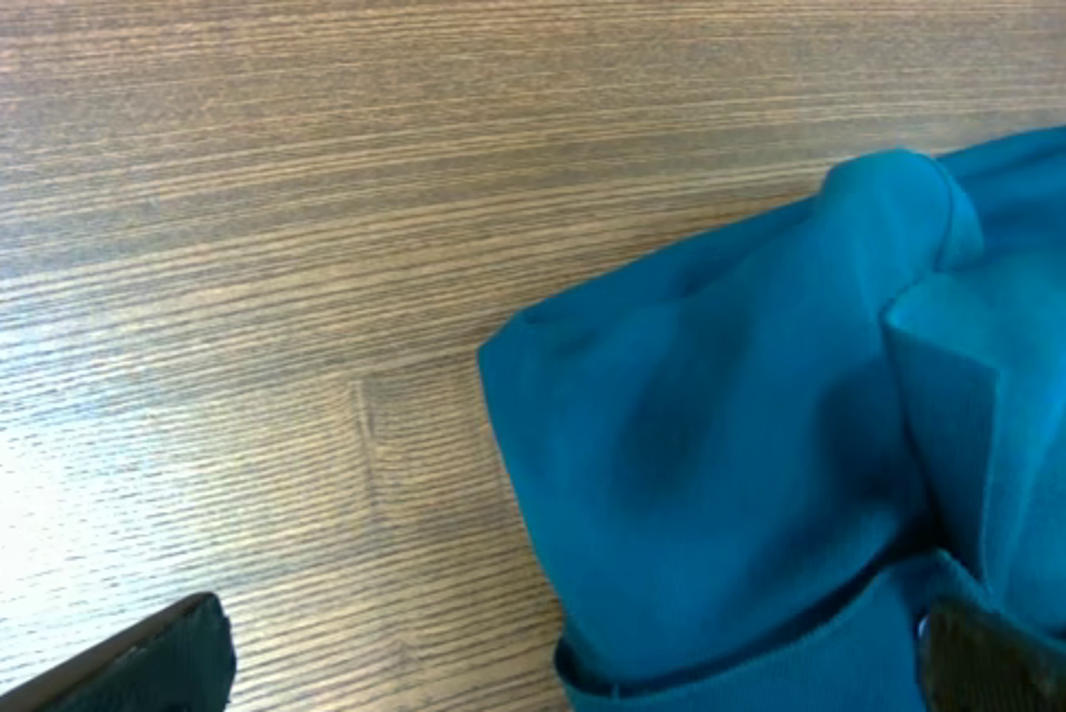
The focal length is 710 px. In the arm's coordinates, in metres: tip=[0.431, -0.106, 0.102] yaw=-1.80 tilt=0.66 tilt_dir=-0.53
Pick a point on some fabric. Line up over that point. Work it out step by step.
Fabric: at (821, 441)
Going straight down, the gripper lands at: (485, 560)
Error right in the picture ≈ 0.068 m
Error up in the picture ≈ 0.031 m
Picture right, in the arm's axes = (cos(yaw), sin(yaw)) = (cos(-1.80), sin(-1.80)) = (-0.227, -0.974)
Picture up, in the arm's axes = (-sin(yaw), cos(yaw)) = (0.974, -0.227)
Move = error right · picture right + error up · picture up = 0.068 · (-0.227, -0.974) + 0.031 · (0.974, -0.227) = (0.015, -0.073) m
Target = tip + move = (0.431, -0.106) + (0.015, -0.073) = (0.446, -0.179) m
Distance to move = √(0.015² + (-0.073)²) = 0.075 m
Lined up already (within 0.02 m)? 0.075 ≥ 0.02, so no
